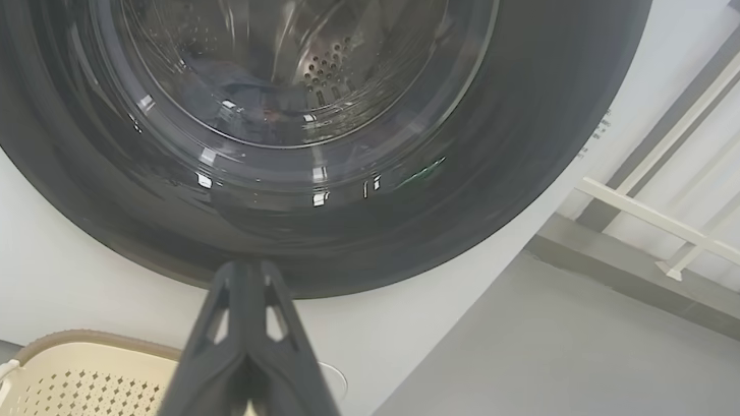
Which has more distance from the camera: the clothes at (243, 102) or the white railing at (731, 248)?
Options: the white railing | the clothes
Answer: the white railing
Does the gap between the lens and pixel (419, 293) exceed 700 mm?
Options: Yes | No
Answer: No
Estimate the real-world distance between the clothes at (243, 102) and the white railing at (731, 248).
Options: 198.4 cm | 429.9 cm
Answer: 198.4 cm
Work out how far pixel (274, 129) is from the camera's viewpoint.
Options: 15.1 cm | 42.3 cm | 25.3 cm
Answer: 42.3 cm
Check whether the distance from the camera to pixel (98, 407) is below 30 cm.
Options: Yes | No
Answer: No
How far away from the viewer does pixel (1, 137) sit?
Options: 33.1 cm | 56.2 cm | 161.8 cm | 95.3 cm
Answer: 33.1 cm
